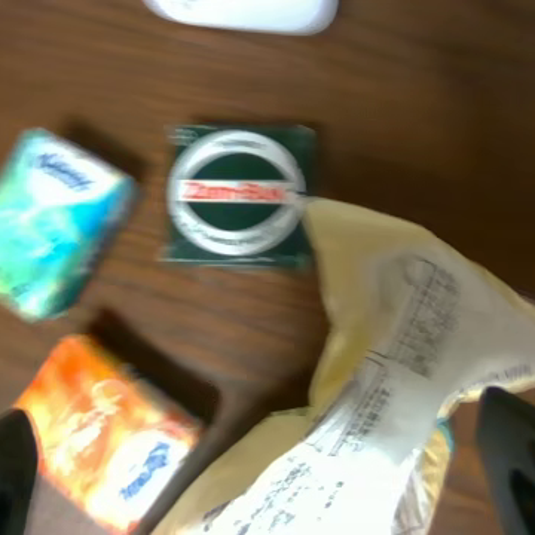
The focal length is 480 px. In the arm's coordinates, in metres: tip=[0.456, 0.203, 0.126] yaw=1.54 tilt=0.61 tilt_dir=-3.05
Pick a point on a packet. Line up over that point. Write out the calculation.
Packet: pixel (116, 436)
Spot straight below the gripper: (265, 390)
Offset right in the image ≈ -0.060 m
Offset up in the image ≈ -0.018 m
Image right, in the arm's axes = (cos(yaw), sin(yaw)) = (cos(1.54), sin(1.54)) = (0.031, 1.000)
Image up, in the arm's axes = (-sin(yaw), cos(yaw)) = (-1.000, 0.031)
Move = offset right × image right + offset up × image up = -0.060 × (0.031, 1.000) + (-0.018) × (-1.000, 0.031) = (0.016, -0.061) m
Goal = tip + move = (0.456, 0.203) + (0.016, -0.061) = (0.472, 0.142) m
Length of the move = √(0.016² + (-0.061)²) = 0.063 m
Already lined up (within 0.02 m)? 0.063 ≥ 0.02, so no
